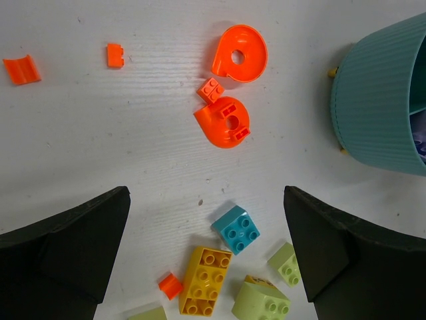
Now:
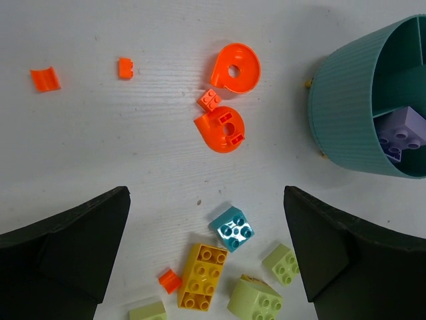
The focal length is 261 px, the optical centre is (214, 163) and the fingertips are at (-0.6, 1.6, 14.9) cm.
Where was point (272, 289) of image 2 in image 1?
[278, 289]
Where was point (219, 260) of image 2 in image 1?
[222, 264]
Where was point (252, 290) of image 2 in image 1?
[257, 293]
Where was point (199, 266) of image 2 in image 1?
[201, 271]
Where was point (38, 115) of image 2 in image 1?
[17, 111]
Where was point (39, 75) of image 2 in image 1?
[14, 65]
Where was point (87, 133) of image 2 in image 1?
[74, 130]
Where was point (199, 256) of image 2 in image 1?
[202, 260]
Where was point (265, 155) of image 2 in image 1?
[272, 150]
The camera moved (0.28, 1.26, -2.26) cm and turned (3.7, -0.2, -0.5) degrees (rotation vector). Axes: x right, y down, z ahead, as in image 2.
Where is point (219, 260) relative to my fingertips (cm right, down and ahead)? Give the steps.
Same point in image 1: (222, 264)
Lens distortion: small
With the camera's turn undone = (222, 264) rotated by (-3.7, 0.2, 0.5) degrees = (222, 284)
Shift in y = 284 − 260 = 24 px
Pixels from centre = 284 − 163 = 121 px
Depth = (focal length × move down − pixels from centre × move ahead) / shift = (261 × 1.26 − 121 × (-2.26)) / 24 = (328.86 − (-273.46)) / 24 = 602.32 / 24 = 25.1 cm
Right of the camera = (x − centre x) × depth / focal length = (219 − 214) × 25.1 / 261 = 0.5 cm
Down from the camera = (y − centre y) × depth / focal length = (260 − 163) × 25.1 / 261 = 9.3 cm
From the fingertips = (right, down, depth) − fingertips = (0.5, 9.3, 25.1) − (-0.6, 1.6, 14.9) = (1.1, 7.7, 10.2) cm
Would closing now pinch that exact spot? no
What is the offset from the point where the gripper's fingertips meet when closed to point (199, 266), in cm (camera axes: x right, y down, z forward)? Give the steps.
Same point in image 1: (201, 271)
Lens distortion: small
With the camera's turn undone = (201, 271) rotated by (-3.7, 0.2, 0.5) degrees = (200, 291)
Shift in y = 291 − 266 = 25 px
Pixels from centre = 291 − 163 = 128 px
Depth = (focal length × move down − pixels from centre × move ahead) / shift = (261 × 1.26 − 128 × (-2.26)) / 25 = (328.86 − (-289.28)) / 25 = 618.14 / 25 = 24.7 cm
Right of the camera = (x − centre x) × depth / focal length = (199 − 214) × 24.7 / 261 = -1.4 cm
Down from the camera = (y − centre y) × depth / focal length = (266 − 163) × 24.7 / 261 = 9.7 cm
From the fingertips = (right, down, depth) − fingertips = (-1.4, 9.7, 24.7) − (-0.6, 1.6, 14.9) = (-0.8, 8.1, 9.8) cm
Would closing now pinch that exact spot? no
